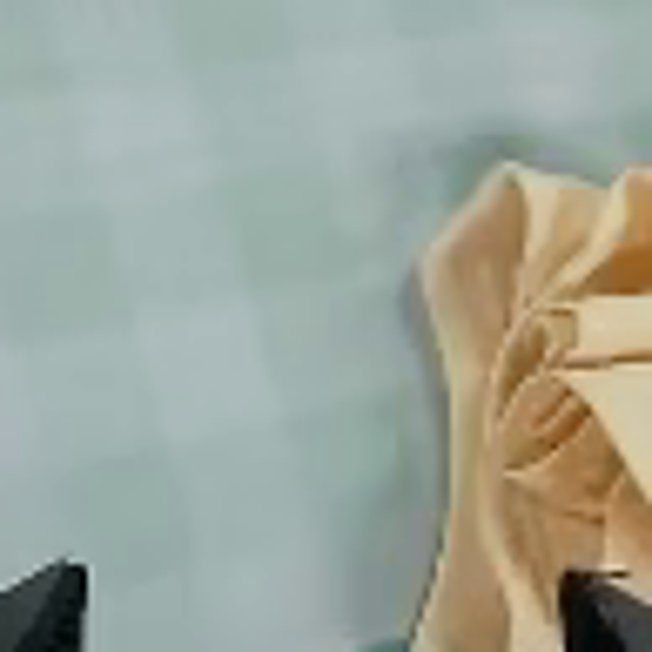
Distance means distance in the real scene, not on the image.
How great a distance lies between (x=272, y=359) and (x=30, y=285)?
3.03 inches

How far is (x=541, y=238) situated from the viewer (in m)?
0.509

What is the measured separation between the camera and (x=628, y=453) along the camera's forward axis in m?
0.466

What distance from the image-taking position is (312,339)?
50.6 centimetres

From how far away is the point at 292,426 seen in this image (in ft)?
1.630

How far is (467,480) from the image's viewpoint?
0.506 metres

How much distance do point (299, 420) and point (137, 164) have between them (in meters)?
0.093

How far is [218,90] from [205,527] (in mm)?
139

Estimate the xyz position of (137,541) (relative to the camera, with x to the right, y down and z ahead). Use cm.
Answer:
(-5.5, 6.3, 47.3)

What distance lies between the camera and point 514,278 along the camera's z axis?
1.694 feet

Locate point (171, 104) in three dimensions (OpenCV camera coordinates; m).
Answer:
(-0.048, -0.070, 0.509)

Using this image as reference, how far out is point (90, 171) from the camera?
49.5cm

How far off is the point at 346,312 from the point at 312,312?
0.037 ft

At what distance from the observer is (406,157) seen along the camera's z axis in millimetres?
532

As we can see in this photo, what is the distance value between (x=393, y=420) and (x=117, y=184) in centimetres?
11.2

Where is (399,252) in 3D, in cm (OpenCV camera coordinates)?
(2.4, -2.4, 52.3)

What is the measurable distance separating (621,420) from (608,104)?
0.139 meters

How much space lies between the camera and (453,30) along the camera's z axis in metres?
0.549
